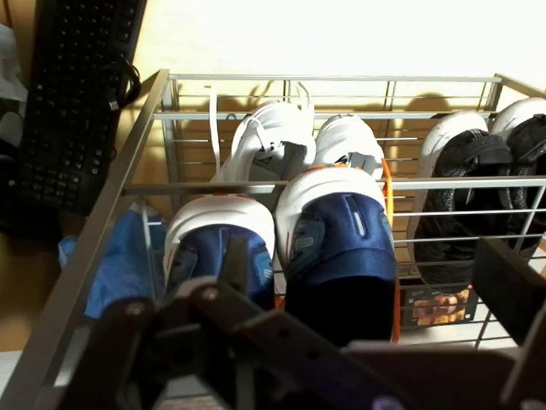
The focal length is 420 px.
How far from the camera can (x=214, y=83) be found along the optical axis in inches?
29.05

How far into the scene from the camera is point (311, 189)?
33.1 cm

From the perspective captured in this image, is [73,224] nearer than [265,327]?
No

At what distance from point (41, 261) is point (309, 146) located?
748 millimetres

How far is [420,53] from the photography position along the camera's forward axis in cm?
74.4

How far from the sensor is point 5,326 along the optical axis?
87.5 cm

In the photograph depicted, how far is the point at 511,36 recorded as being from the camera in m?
0.751

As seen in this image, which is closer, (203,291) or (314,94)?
(203,291)

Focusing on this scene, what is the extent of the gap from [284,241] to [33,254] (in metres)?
0.799

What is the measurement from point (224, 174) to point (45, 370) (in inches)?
13.99

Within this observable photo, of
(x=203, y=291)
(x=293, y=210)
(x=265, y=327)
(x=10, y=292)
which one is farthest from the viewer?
(x=10, y=292)

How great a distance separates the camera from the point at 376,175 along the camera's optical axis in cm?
49.9

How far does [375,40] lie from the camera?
2.380 feet

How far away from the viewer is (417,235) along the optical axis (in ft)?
2.076

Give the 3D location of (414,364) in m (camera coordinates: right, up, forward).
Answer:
(0.031, -0.035, 0.090)

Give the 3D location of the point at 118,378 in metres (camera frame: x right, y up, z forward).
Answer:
(-0.031, -0.035, 0.084)

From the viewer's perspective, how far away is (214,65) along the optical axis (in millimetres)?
723

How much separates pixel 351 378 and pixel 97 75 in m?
0.735

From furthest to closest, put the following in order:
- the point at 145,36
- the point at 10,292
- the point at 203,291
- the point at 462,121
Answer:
the point at 10,292 > the point at 145,36 > the point at 462,121 > the point at 203,291

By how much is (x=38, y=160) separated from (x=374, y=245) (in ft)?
2.293

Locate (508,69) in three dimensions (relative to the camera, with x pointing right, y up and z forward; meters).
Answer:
(0.447, 0.257, 0.783)

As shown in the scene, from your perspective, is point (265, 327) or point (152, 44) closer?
point (265, 327)

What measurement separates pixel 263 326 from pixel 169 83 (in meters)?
0.694
